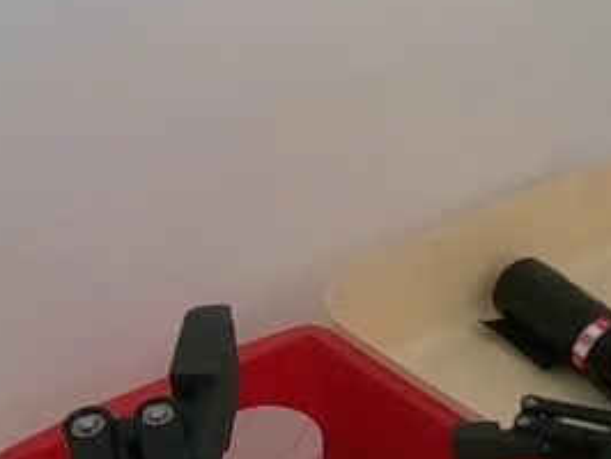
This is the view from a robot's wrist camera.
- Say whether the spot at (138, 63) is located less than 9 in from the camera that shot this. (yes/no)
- no
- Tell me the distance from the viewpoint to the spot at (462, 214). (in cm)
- about 66.6 cm
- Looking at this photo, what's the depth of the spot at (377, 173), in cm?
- about 59.8 cm
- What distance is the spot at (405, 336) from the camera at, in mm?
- about 619 mm
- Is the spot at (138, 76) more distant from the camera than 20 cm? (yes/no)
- yes
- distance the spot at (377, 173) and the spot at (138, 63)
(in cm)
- about 18.9 cm
